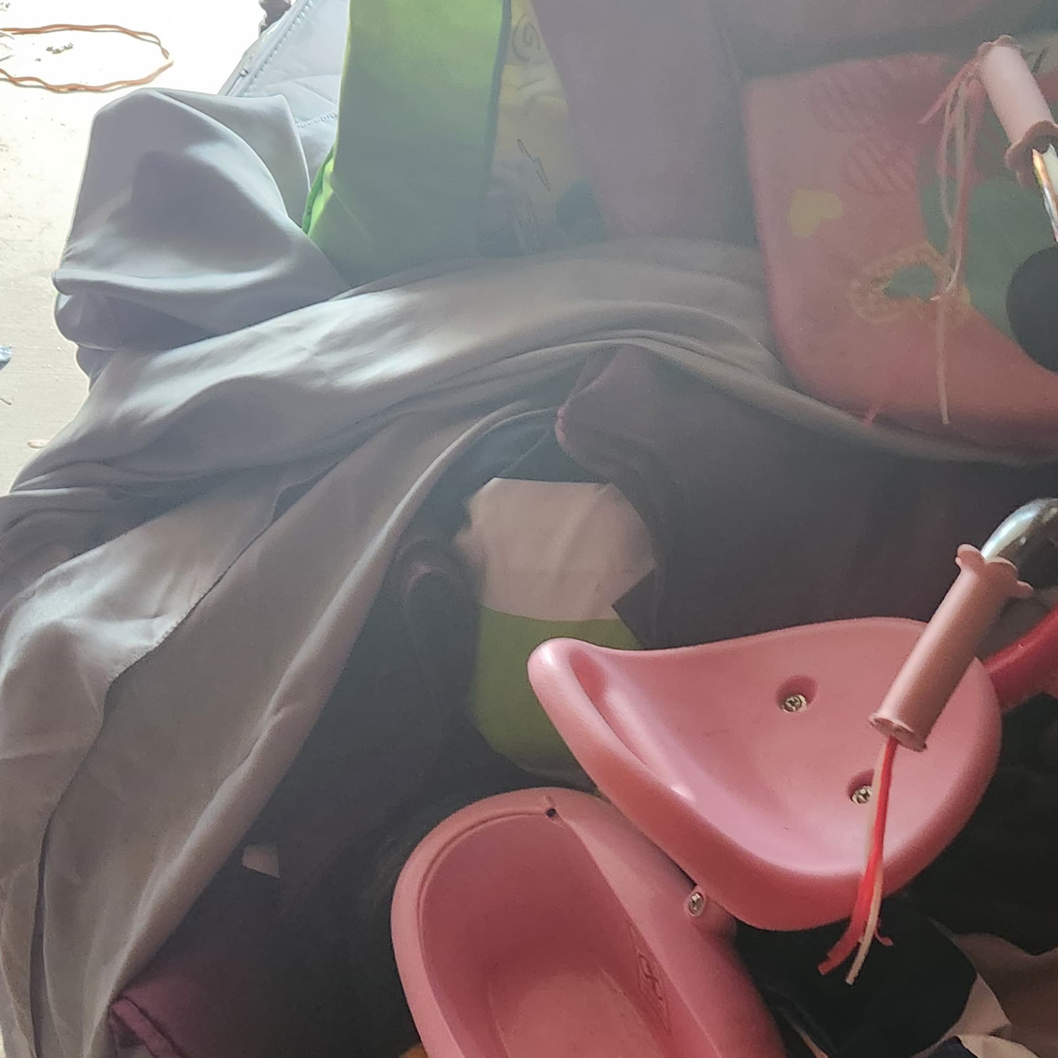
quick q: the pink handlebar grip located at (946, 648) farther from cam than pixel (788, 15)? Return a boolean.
false
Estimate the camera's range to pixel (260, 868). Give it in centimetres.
approximately 108.3 centimetres
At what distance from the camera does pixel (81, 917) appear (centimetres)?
approximately 110.8 centimetres
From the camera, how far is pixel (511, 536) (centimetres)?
approximately 104.8 centimetres
